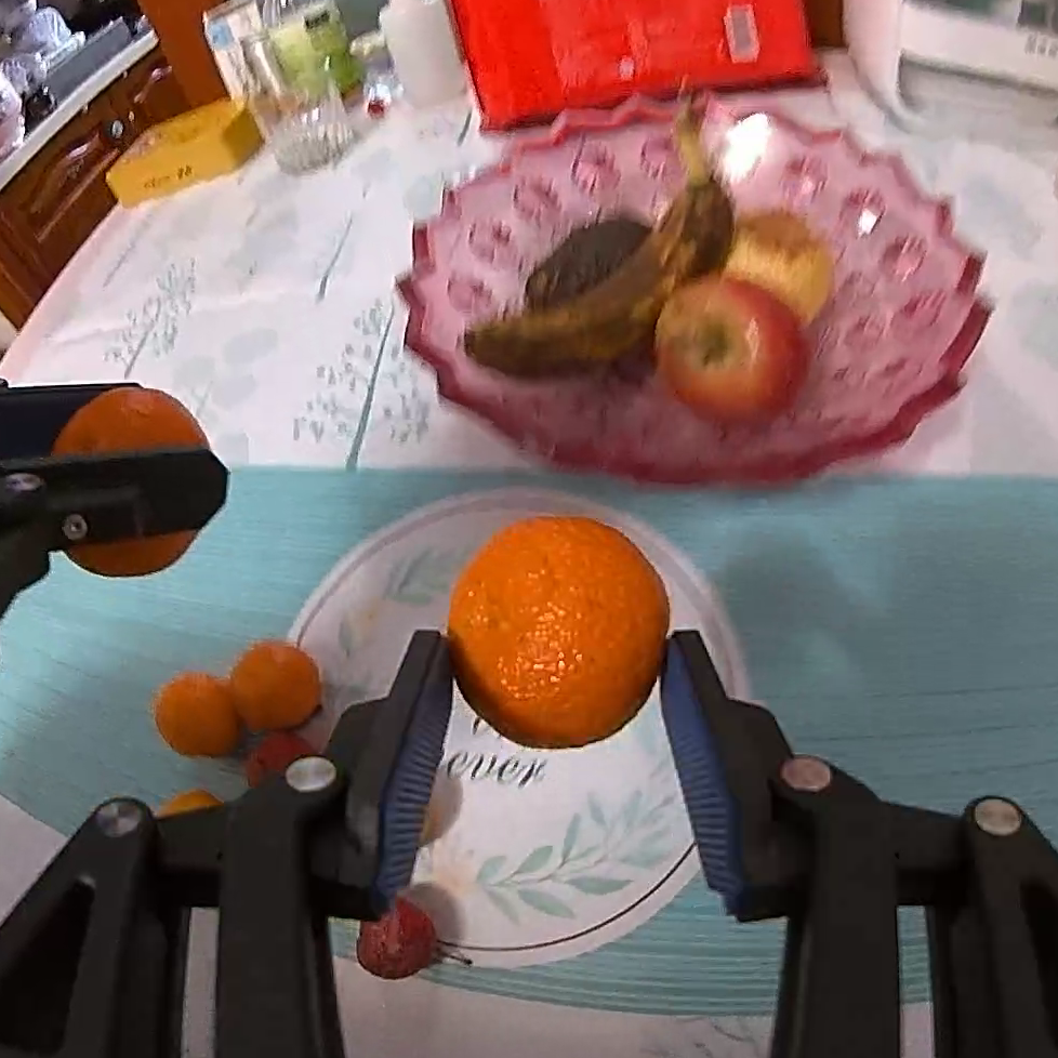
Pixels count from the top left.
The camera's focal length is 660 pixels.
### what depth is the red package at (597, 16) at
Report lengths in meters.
Around 0.416 meters.

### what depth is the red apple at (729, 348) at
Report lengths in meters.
Around 0.248 meters.

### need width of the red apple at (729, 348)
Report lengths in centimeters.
Around 6.4 centimeters.

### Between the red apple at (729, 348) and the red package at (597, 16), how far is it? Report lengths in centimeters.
Around 34.6 centimeters.

